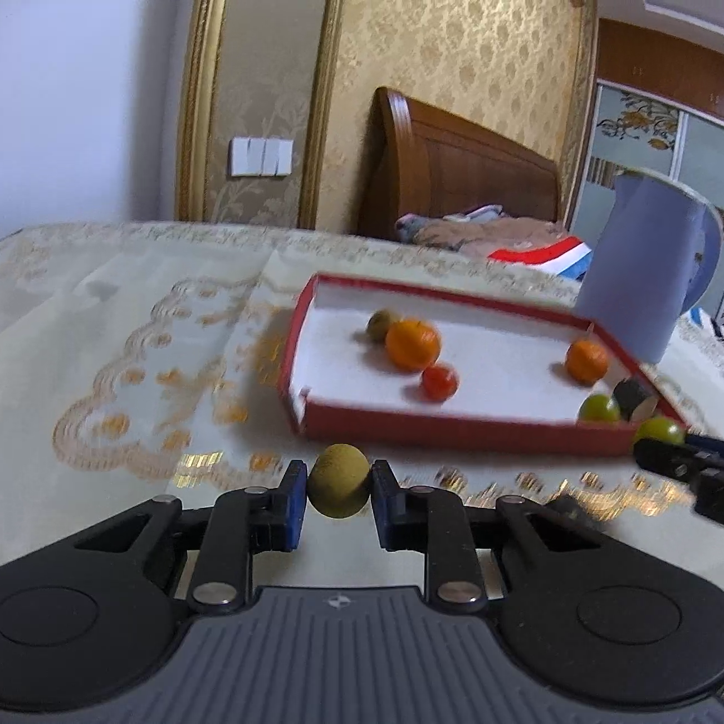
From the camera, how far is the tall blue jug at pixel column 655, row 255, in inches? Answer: Looks like 15.2 inches.
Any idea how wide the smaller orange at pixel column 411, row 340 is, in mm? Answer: Looks like 44 millimetres.
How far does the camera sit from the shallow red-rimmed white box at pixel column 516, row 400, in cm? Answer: Maybe 31.5 centimetres.
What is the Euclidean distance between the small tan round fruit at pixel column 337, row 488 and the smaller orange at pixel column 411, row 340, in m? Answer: Somewhere around 0.199 metres.
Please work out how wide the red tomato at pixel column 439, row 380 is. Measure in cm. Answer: About 2.7 centimetres.
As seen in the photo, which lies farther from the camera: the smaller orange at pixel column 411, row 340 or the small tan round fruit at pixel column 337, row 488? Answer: That's the smaller orange.
